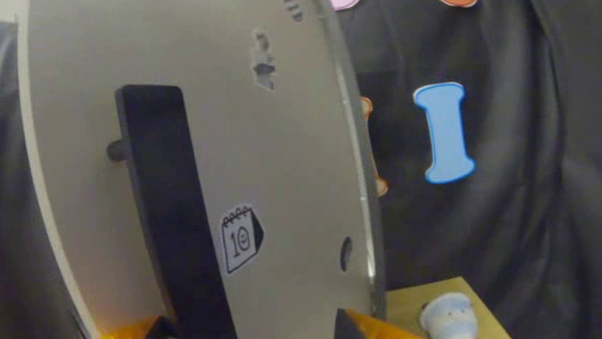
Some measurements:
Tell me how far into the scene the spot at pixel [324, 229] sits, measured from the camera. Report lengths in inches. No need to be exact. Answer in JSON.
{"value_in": 13}
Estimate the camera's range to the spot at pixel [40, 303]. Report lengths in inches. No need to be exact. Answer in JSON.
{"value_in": 31}
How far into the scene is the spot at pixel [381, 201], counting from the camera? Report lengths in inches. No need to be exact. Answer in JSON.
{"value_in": 37}
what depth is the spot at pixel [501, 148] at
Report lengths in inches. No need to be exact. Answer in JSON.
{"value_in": 35}
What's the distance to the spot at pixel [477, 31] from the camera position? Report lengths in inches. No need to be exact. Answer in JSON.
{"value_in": 33}
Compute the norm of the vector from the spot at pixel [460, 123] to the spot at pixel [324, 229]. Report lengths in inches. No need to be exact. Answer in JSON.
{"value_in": 30}
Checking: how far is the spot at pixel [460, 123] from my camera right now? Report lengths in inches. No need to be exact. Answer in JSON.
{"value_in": 35}
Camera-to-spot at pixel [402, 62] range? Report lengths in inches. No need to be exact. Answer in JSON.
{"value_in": 34}
